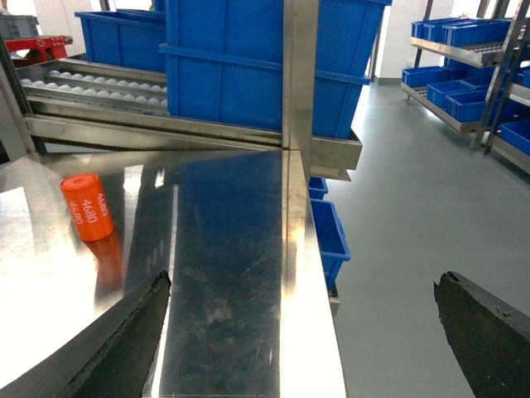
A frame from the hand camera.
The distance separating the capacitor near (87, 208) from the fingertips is 41 cm.
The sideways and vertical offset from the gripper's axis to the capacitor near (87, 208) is 25 cm left and 15 cm down.
